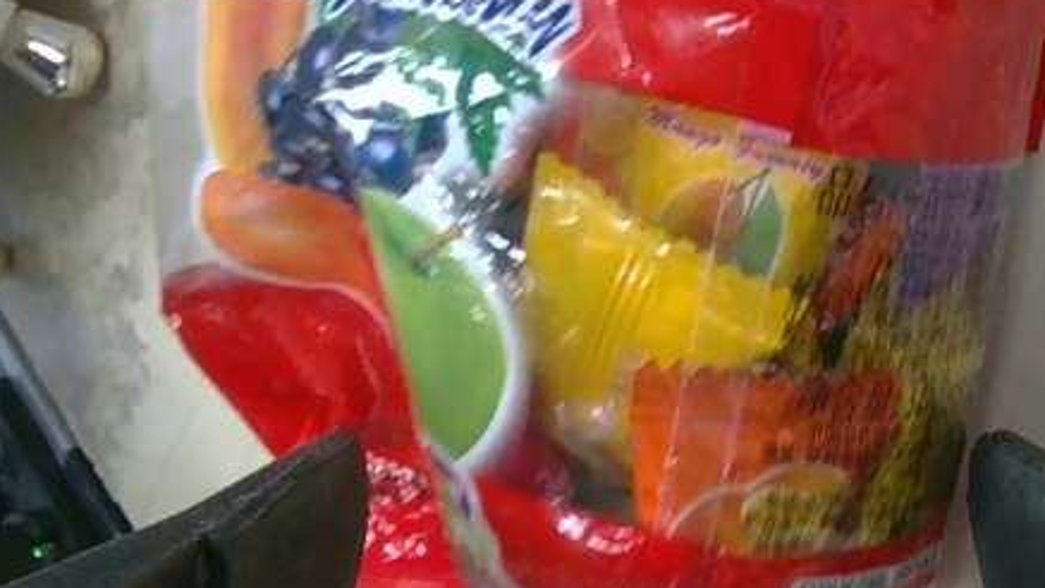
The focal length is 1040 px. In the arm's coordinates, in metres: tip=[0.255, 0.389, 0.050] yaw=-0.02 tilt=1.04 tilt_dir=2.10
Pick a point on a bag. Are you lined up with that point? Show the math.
Bag: pixel (606, 8)
Spot straight below the gripper: (668, 453)
Error right in the image ~ 0.023 m (as if seen from straight overhead; perspective puts the point's pixel left of the landing spot)
Error up in the image ~ 0.052 m
Image right, in the arm's axes = (cos(yaw), sin(yaw)) = (cos(-0.02), sin(-0.02)) = (1.000, -0.020)
Image up, in the arm's axes = (-sin(yaw), cos(yaw)) = (0.020, 1.000)
Move = error right * image right + error up * image up = 0.023 * (1.000, -0.020) + 0.052 * (0.020, 1.000) = (0.024, 0.052) m
New position = tip + move = (0.255, 0.389) + (0.024, 0.052) = (0.279, 0.441) m
Length of the move = sqrt(0.024**2 + 0.052**2) = 0.057 m
Lined up (within 0.02 m)? 0.057 >= 0.02, so no
